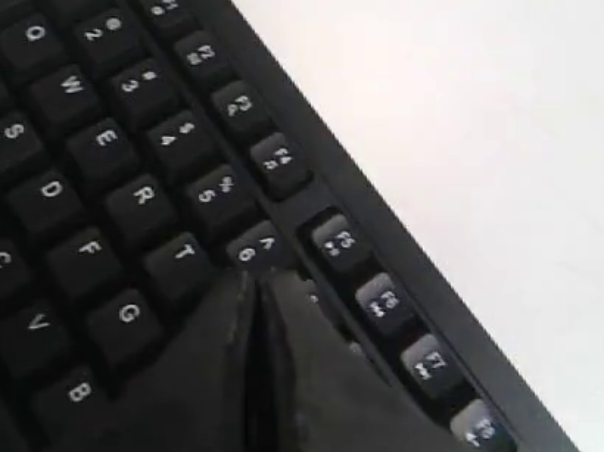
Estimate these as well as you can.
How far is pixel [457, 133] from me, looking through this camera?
9.4 inches.

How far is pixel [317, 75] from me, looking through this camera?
9.2 inches.

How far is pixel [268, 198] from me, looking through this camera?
7.8 inches.

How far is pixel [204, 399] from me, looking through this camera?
3.0 inches.

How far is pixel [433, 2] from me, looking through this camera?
9.9 inches.

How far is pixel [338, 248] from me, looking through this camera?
7.7 inches.

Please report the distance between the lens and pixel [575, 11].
10.4 inches.

